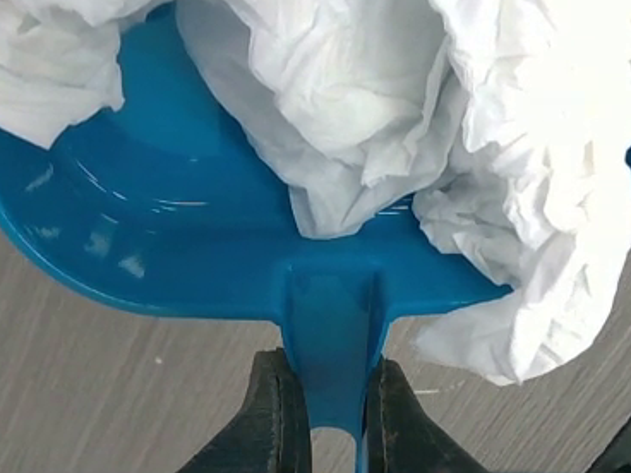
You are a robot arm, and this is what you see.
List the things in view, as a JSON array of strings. ["blue dustpan", "crumpled white tissues", "black gripper fingers", "grey wood-look surface"]
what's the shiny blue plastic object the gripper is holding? a dustpan
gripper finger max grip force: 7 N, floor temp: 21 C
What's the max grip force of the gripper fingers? The max grip force of the gripper fingers is 7 N.
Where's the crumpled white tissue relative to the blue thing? in it, spilling over the edge
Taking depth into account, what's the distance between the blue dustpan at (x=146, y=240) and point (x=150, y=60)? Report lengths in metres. 0.032 meters
